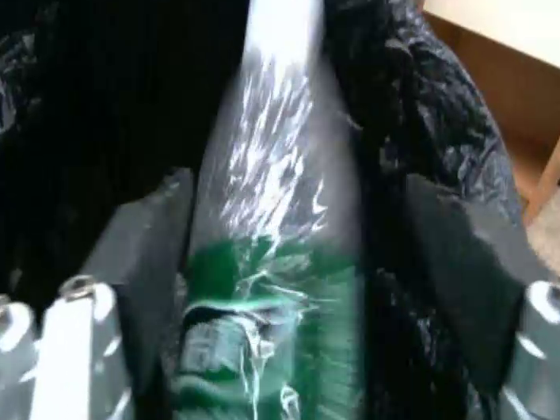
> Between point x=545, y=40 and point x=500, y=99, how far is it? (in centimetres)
33.7cm
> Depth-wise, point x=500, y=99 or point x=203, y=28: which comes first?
Point x=203, y=28
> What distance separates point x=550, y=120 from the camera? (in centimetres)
104.5cm
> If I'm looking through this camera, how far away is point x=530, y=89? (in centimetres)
107.2cm
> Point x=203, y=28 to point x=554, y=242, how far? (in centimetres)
99.3cm
